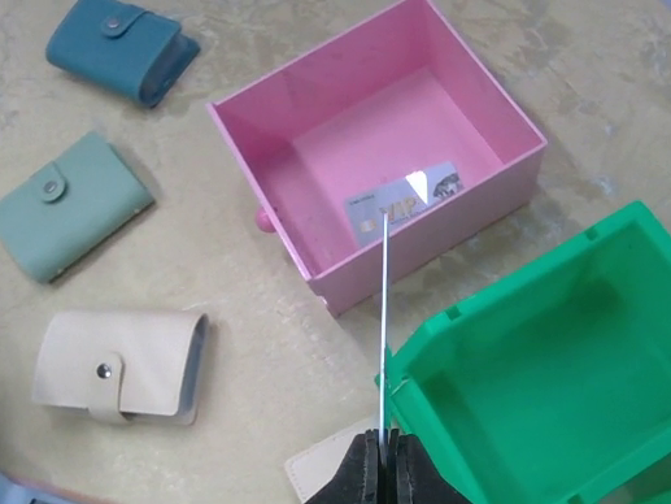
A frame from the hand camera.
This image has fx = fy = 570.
The physical width of the beige snap wallet at (121, 357) comes out to 7.7 centimeters.
In real life, the beige snap wallet at (121, 357) is about 11.0 centimeters long.
The actual length of the card holder at (82, 195) is close to 10.6 centimeters.
